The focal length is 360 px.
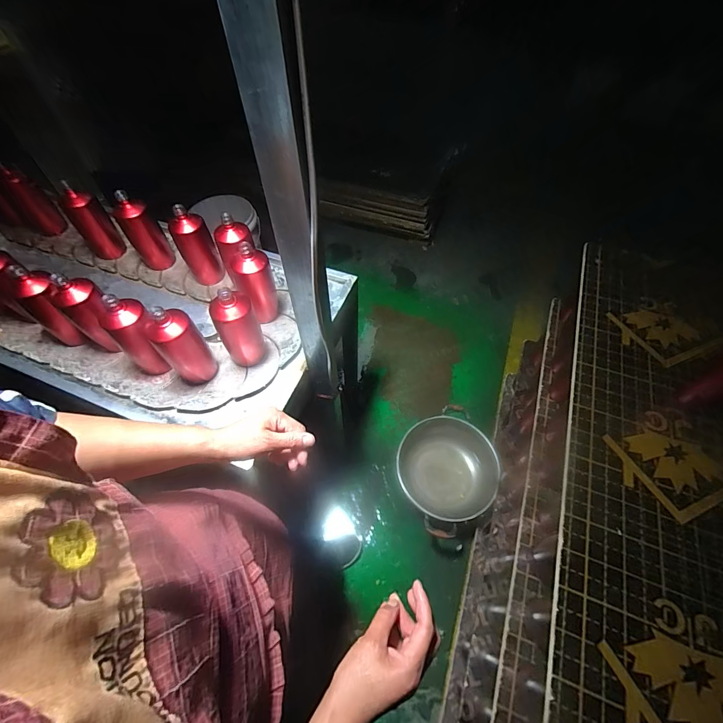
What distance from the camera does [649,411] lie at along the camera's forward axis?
26.56 inches

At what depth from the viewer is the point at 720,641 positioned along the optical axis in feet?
1.614

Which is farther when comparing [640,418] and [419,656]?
[640,418]

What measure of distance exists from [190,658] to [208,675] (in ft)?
0.121

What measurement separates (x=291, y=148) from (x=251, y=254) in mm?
392

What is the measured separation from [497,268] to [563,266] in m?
0.331

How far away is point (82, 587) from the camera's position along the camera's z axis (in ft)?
0.710

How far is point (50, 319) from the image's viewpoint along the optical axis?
783mm

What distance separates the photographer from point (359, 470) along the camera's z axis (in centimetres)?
138.3

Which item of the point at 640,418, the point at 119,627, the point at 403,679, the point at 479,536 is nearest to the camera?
the point at 119,627

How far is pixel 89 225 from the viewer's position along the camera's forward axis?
93.4 centimetres

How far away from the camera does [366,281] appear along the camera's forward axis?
1.901m

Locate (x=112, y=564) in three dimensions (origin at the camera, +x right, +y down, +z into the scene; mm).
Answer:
(-161, 130, 242)

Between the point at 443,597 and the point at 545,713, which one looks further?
the point at 443,597

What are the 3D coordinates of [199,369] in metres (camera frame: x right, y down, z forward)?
(-0.339, 0.013, 0.768)

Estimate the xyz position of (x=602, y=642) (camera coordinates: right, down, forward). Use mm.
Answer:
(326, 375, 498)

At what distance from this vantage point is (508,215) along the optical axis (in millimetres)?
1918

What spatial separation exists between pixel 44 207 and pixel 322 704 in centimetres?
127.2

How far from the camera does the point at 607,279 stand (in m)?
0.867

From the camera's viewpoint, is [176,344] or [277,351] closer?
[176,344]

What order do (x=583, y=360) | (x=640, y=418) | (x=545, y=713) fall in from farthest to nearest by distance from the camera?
(x=583, y=360)
(x=640, y=418)
(x=545, y=713)

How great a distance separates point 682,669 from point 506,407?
986 millimetres

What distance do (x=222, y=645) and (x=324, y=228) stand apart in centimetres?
191.2
